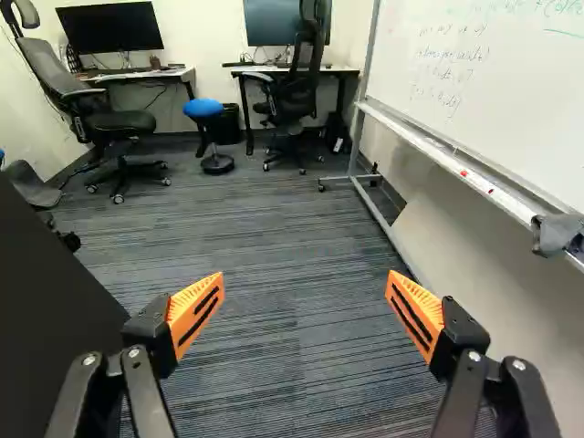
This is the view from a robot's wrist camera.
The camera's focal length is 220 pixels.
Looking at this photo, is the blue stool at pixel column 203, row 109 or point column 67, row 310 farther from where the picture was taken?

the blue stool at pixel column 203, row 109

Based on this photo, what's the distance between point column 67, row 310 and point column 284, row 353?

0.748 meters

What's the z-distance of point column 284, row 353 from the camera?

0.908 meters

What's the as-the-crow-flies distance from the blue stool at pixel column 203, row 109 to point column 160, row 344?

1.988 meters

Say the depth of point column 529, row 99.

0.536 meters

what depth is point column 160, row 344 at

0.112 meters

